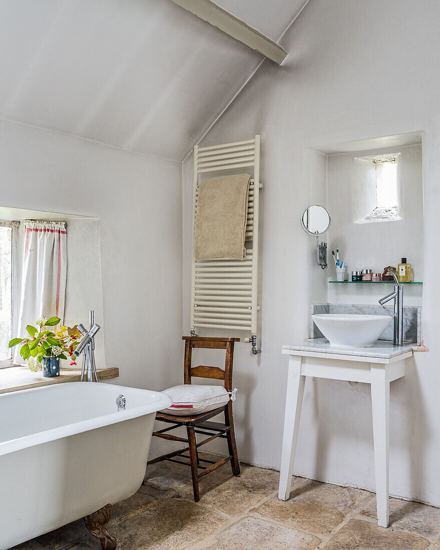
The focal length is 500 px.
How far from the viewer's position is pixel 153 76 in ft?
9.37

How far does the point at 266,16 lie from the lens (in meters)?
2.91

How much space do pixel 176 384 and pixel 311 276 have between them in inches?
49.2

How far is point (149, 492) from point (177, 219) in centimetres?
180

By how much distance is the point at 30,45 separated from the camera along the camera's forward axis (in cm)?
230

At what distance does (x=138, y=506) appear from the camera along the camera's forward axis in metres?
2.64

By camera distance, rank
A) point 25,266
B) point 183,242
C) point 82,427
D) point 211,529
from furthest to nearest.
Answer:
point 183,242
point 25,266
point 211,529
point 82,427

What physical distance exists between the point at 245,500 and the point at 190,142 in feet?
7.60

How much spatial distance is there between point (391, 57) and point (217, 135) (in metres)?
1.21

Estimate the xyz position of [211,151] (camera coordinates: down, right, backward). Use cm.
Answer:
(-83, -6, -336)

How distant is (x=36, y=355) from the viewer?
9.29 ft

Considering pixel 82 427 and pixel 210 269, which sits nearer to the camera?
pixel 82 427

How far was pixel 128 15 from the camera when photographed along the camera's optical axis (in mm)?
2445

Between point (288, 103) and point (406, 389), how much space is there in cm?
184

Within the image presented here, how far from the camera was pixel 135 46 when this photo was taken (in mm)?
2621

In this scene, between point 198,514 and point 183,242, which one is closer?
point 198,514

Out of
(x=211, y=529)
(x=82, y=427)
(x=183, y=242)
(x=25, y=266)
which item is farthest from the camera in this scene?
(x=183, y=242)

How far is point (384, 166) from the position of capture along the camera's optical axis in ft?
10.2

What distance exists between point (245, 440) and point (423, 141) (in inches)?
83.5

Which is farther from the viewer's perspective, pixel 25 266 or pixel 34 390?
pixel 25 266

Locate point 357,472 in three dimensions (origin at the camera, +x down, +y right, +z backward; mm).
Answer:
(1137, 791, -2873)

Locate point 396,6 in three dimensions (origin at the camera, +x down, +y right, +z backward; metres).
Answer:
(-1.47, 0.97, -2.75)

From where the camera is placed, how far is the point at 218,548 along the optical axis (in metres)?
2.21
